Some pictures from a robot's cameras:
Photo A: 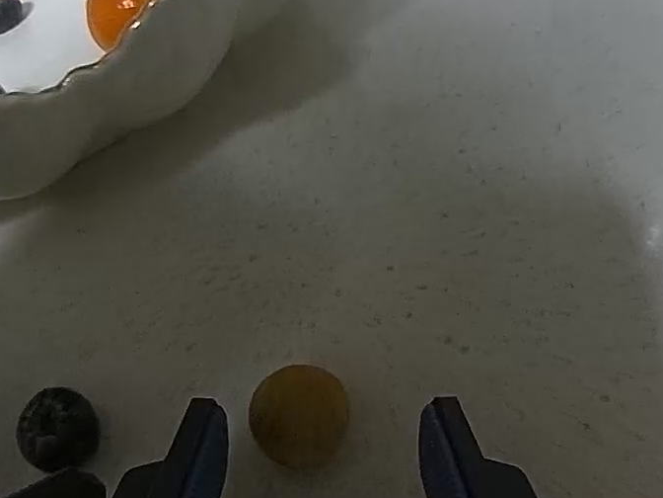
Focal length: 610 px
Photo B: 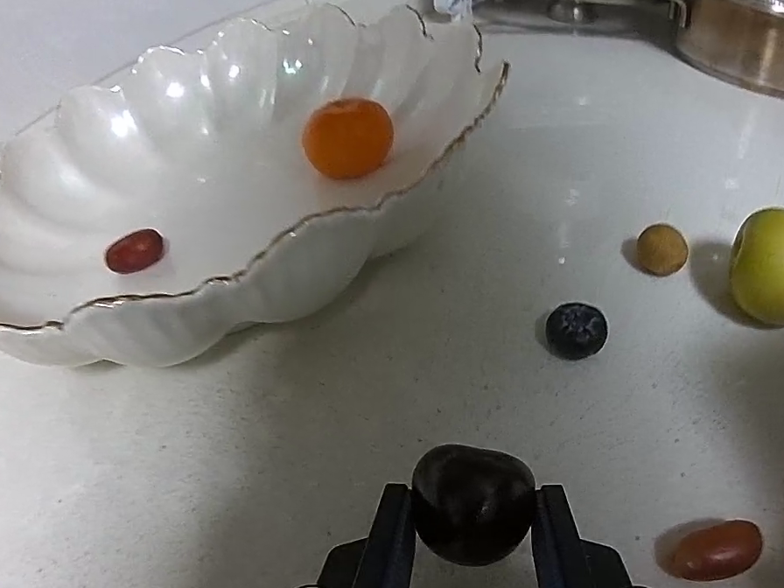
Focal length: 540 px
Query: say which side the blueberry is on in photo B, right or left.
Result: Right
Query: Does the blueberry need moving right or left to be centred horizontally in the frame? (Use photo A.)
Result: Right
